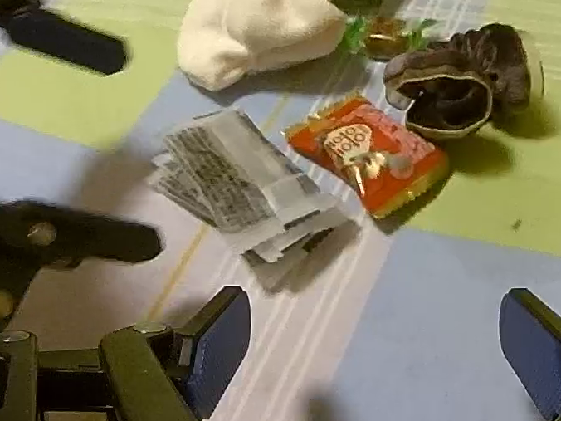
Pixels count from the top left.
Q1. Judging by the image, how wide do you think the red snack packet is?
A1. About 3.2 centimetres.

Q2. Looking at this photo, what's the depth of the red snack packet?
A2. About 24.0 centimetres.

